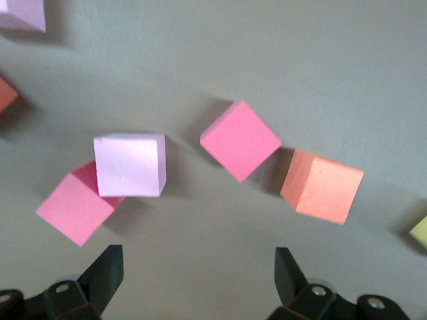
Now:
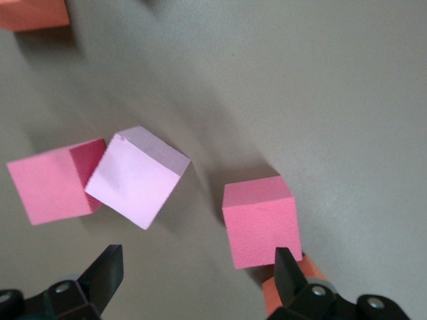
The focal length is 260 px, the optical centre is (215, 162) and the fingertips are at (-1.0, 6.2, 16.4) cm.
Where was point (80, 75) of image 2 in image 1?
[48, 125]
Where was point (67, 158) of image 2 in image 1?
[73, 180]
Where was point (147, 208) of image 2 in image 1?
[150, 178]
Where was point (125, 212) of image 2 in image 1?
[137, 192]
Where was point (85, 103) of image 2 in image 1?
[64, 142]
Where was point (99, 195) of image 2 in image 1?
[111, 191]
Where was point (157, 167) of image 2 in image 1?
[137, 145]
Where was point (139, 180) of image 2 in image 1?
[131, 161]
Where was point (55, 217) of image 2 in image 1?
[91, 229]
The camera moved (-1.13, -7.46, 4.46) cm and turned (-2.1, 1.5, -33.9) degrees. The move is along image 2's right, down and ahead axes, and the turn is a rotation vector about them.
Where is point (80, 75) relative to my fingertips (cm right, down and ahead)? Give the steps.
Match in image 1: (48, 125)
Lens distortion: small
Without the rotation = (48, 125) rotated by (2.1, -1.5, 33.9) degrees = (90, 24)
Parallax in y = 24 - 75 = -51 px
Pixels from centre = 24 - 162 = -138 px
Depth = (focal length · move down - pixels from centre · move ahead) / parallax = (260 · (-7.46) - (-138) · 4.46) / (-51) = (-1939.6 - (-615.48)) / (-51) = -1324.12 / (-51) = 26.0 cm
Right of the camera ≈ -13.7 cm
Down from the camera ≈ -8.9 cm
Offset = (right, down, depth) - fingertips = (-13.7, -8.9, 26.0) - (-1.0, 6.2, 16.4) = (-12.7, -15.1, 9.6) cm
Between the fingers? no
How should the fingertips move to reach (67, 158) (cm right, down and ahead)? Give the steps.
Match in image 1: (73, 180)
Lens distortion: small
Without the rotation = (73, 180) rotated by (2.1, -1.5, 33.9) degrees = (81, 85)
Parallax in y = 85 - 158 = -73 px
Pixels from centre = 85 - 162 = -77 px
Depth = (focal length · move down - pixels from centre · move ahead) / parallax = (260 · (-7.46) - (-77) · 4.46) / (-73) = (-1939.6 - (-343.42)) / (-73) = -1596.18 / (-73) = 21.9 cm
Right of the camera = (x - centre x) · depth / focal length = (67 - 215) · 21.9 / 260 = -12.5 cm
Down from the camera = (y - centre y) · depth / focal length = (158 - 162) · 21.9 / 260 = -0.3 cm
Offset = (right, down, depth) - fingertips = (-12.5, -0.3, 21.9) - (-1.0, 6.2, 16.4) = (-11.5, -6.5, 5.5) cm
Between the fingers? no
